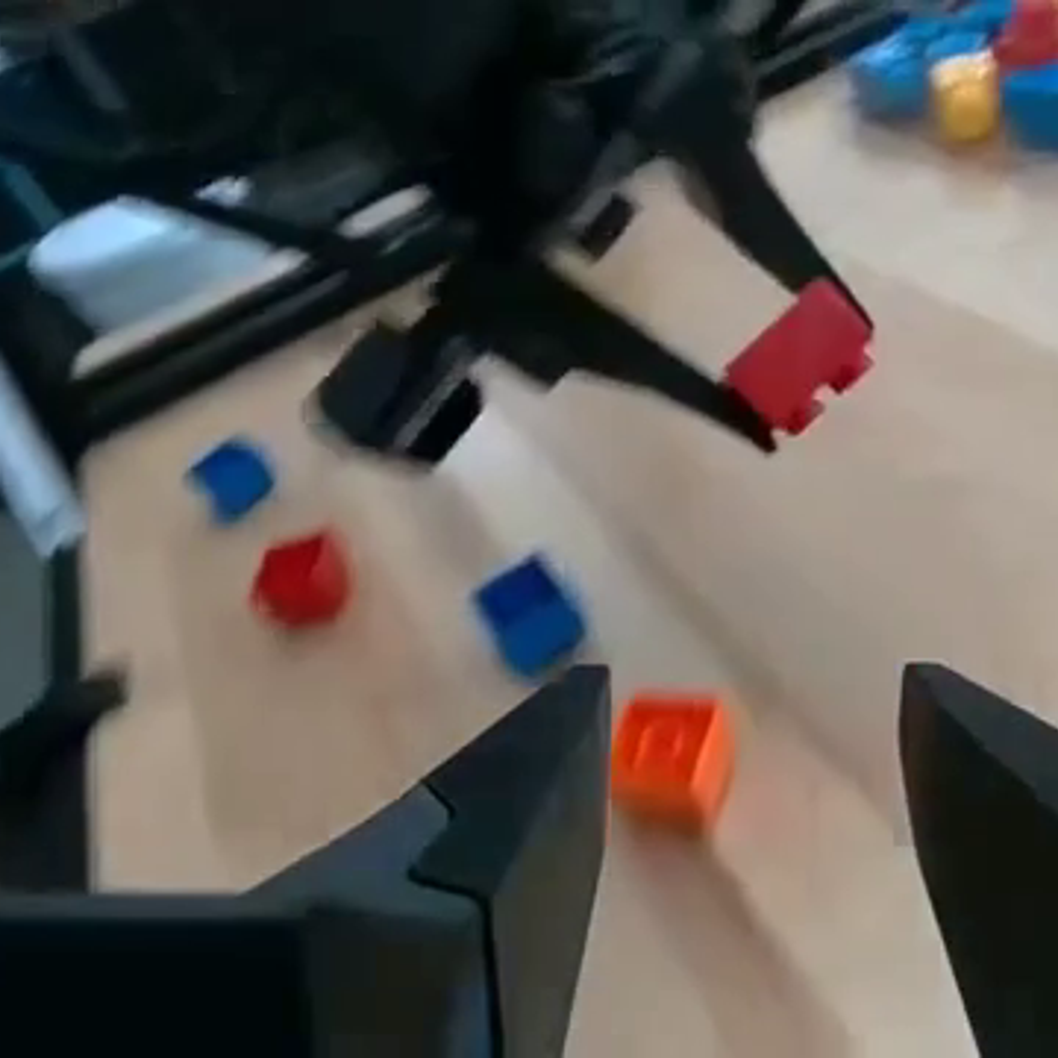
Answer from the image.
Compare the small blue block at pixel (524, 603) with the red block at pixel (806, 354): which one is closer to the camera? the red block
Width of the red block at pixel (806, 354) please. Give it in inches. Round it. 1 inch
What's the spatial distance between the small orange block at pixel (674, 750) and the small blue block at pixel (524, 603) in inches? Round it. 4 inches
